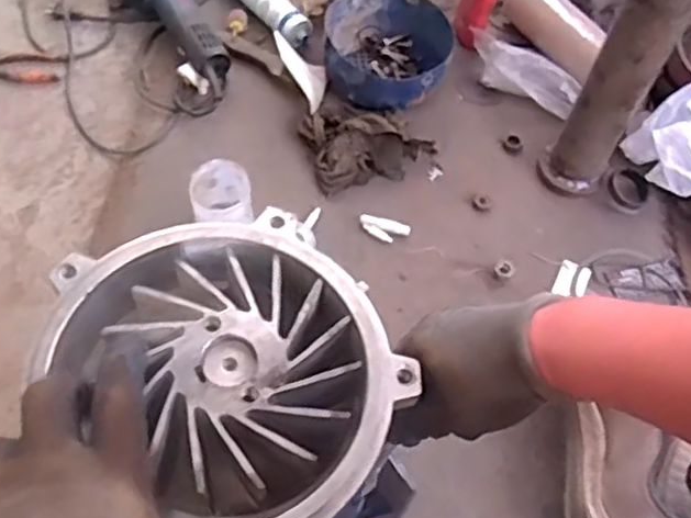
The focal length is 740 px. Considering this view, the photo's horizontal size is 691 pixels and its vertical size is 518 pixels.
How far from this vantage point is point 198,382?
15.58 inches

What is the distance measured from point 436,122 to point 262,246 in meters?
0.754

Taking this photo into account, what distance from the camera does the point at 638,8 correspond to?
0.825m

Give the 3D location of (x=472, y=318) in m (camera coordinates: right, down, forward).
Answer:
(0.082, 0.039, 0.477)

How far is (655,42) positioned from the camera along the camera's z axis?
847 millimetres

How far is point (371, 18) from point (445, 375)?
88.5 centimetres

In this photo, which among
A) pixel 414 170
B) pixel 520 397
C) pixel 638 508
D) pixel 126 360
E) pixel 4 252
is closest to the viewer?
pixel 126 360

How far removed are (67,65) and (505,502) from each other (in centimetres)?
90.4

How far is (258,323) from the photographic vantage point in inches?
16.33

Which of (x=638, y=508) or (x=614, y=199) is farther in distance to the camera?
(x=614, y=199)

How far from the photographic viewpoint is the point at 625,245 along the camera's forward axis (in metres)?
1.062

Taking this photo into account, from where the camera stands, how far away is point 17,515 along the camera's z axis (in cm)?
32.0

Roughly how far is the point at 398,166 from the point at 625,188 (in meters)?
0.338

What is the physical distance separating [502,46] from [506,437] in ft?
1.991

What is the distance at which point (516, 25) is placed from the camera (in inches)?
49.78

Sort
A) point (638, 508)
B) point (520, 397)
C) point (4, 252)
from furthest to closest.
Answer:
point (4, 252)
point (638, 508)
point (520, 397)

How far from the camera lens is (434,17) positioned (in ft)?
3.860

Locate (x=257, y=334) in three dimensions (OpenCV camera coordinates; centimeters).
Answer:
(-4.9, 4.2, 41.1)

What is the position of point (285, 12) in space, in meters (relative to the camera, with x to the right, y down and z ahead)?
(-0.097, -0.395, 1.193)

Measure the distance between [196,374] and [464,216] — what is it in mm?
717

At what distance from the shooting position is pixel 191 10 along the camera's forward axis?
114.1 centimetres

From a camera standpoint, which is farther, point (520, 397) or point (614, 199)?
point (614, 199)

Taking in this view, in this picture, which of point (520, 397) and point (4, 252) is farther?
point (4, 252)
